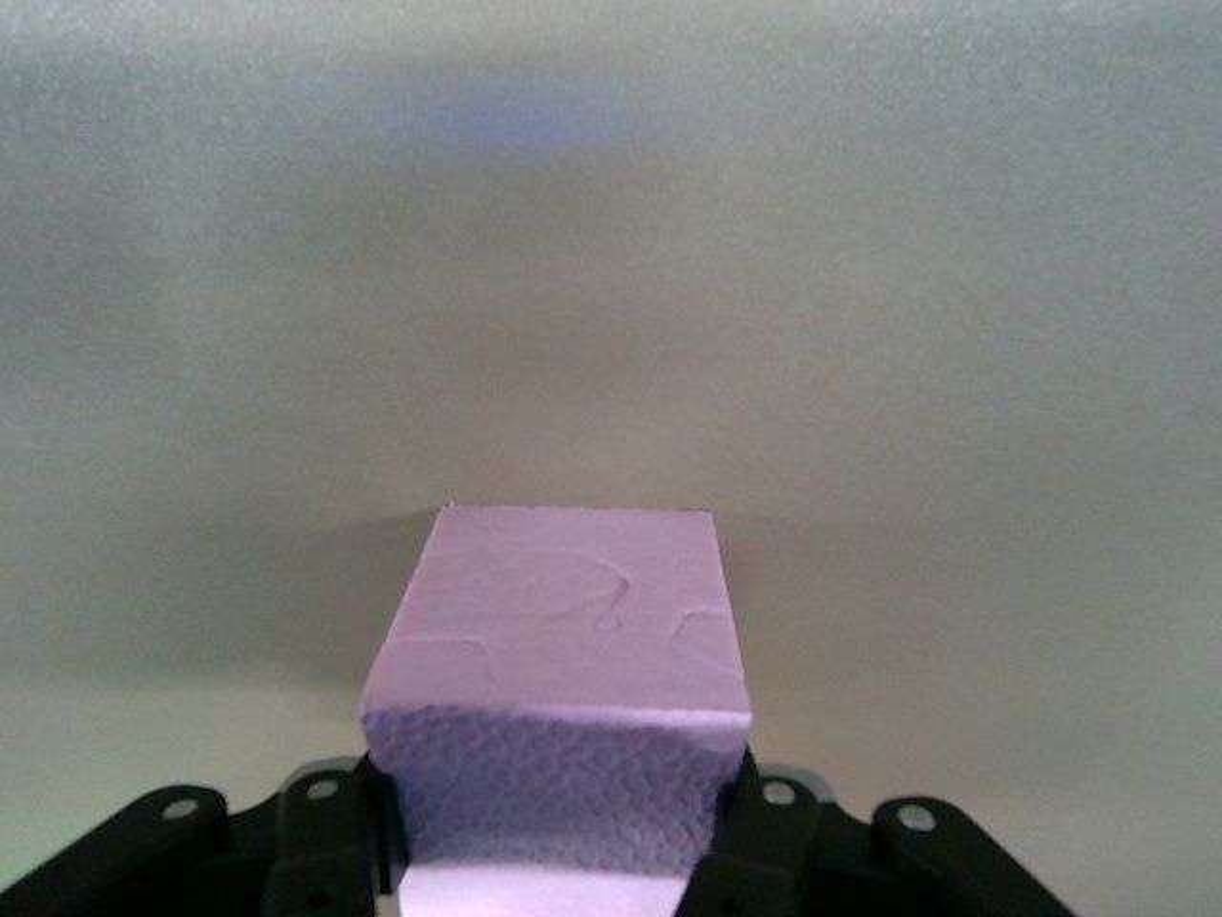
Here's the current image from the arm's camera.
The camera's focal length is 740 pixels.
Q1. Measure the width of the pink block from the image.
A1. I'd say 0.057 m.

